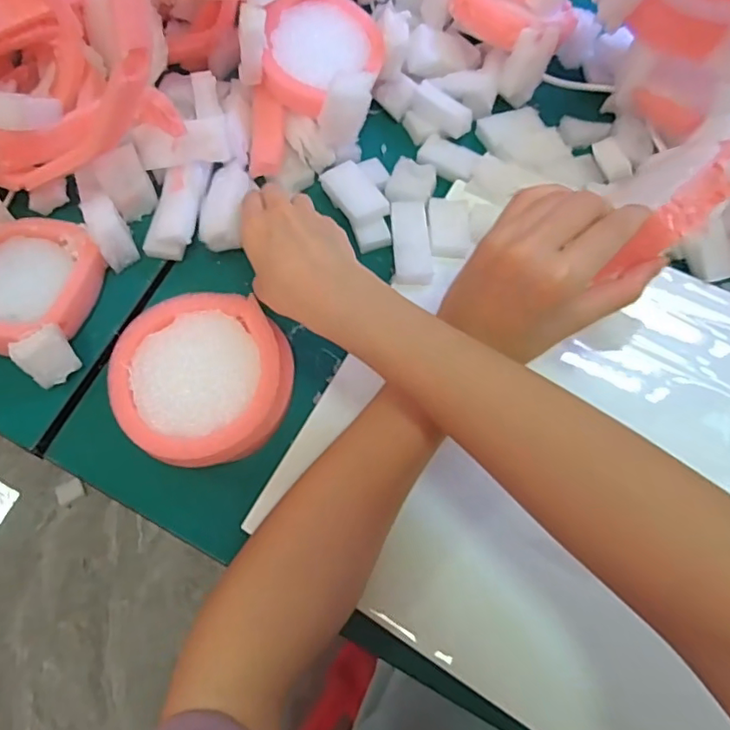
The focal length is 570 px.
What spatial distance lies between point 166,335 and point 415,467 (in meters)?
0.162

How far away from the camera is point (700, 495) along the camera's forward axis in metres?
0.246

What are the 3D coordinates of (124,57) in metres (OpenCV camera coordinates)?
(-0.134, -0.171, 0.282)

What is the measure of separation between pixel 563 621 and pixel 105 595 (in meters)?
0.897

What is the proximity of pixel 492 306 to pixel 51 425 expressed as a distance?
281 mm

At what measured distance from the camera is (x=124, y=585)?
39.18 inches

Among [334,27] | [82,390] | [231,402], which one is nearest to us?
[231,402]

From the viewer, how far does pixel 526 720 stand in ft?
1.063

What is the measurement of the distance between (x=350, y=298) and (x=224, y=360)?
94 millimetres

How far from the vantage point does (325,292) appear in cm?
29.0

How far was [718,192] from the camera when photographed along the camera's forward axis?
292 millimetres

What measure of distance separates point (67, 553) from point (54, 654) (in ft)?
0.515

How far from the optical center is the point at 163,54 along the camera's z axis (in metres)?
0.394

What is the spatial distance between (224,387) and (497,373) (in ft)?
0.498

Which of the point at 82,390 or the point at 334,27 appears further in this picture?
the point at 334,27

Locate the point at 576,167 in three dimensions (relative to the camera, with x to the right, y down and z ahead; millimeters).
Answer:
(153, -151, 446)

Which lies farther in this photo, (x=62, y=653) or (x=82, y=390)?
(x=62, y=653)

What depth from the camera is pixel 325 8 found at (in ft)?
1.361

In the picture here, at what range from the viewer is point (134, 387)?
1.039 feet

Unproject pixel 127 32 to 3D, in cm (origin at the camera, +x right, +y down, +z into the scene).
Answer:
(-13.0, -18.3, 27.7)

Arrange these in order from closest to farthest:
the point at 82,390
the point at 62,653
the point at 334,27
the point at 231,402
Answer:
the point at 231,402 < the point at 82,390 < the point at 334,27 < the point at 62,653

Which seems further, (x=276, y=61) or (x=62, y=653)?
(x=62, y=653)

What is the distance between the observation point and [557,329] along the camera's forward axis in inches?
11.63
